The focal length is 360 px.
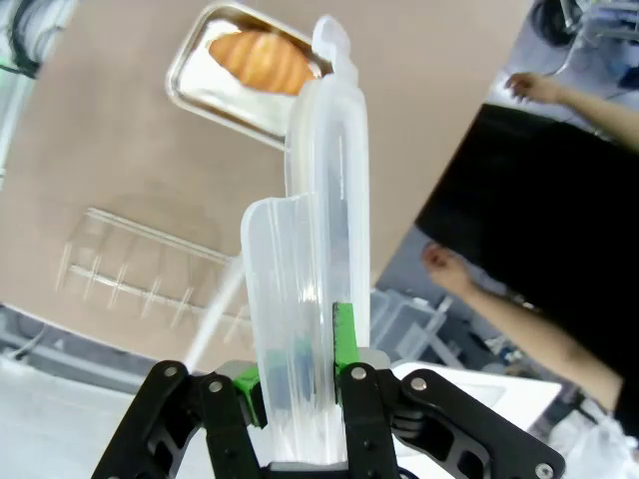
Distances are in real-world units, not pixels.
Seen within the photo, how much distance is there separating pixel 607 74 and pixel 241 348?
9.397 feet

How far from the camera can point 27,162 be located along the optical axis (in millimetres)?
344

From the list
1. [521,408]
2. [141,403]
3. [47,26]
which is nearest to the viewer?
[141,403]

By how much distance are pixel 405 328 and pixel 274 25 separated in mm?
1815

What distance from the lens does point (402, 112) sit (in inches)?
19.65

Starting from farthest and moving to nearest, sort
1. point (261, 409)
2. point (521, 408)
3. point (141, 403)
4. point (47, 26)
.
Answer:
1. point (521, 408)
2. point (47, 26)
3. point (261, 409)
4. point (141, 403)

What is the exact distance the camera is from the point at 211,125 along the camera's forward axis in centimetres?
41.9

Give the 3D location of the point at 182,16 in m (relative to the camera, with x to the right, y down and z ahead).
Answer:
(-0.163, -0.273, 0.348)

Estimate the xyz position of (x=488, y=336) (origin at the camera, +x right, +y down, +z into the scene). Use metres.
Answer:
(1.216, 0.646, 2.374)

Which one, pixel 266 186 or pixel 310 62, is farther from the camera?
pixel 266 186

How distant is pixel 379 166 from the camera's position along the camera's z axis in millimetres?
524

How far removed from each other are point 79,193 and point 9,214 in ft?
0.383

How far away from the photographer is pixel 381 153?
1.695 ft

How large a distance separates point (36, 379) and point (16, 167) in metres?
1.389

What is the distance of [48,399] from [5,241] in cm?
126.3

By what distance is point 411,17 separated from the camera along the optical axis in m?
0.439

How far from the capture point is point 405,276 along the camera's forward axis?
1873 millimetres

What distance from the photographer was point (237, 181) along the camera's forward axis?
462 millimetres

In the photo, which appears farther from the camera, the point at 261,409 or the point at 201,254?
the point at 201,254

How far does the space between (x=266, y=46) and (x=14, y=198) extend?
376 millimetres

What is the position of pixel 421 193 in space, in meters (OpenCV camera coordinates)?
(0.165, -0.088, 0.571)

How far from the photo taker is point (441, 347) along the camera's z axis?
193.5 centimetres

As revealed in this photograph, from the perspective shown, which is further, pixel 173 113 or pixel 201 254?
pixel 201 254
